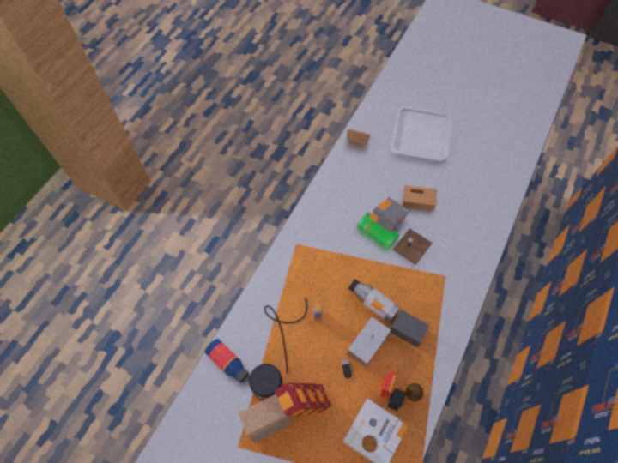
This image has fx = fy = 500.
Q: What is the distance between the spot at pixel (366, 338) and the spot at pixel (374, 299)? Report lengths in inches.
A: 3.6 in
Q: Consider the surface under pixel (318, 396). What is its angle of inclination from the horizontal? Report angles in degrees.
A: 68 degrees
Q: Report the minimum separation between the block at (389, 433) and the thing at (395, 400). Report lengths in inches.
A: 0.5 in
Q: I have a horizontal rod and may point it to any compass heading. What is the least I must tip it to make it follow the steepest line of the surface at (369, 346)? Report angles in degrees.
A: 0 degrees
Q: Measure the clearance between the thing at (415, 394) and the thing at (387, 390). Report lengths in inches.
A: 1.2 in
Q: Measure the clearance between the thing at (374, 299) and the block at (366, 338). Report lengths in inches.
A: 0.7 in
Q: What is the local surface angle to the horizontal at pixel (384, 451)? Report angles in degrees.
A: 0 degrees
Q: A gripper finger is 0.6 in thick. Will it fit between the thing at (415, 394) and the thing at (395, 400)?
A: no
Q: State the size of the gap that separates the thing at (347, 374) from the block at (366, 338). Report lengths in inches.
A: 0.4 in
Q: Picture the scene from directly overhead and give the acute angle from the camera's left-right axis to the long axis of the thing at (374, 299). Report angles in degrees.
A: 40 degrees
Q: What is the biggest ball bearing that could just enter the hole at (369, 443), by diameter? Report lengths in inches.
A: 1.3 in
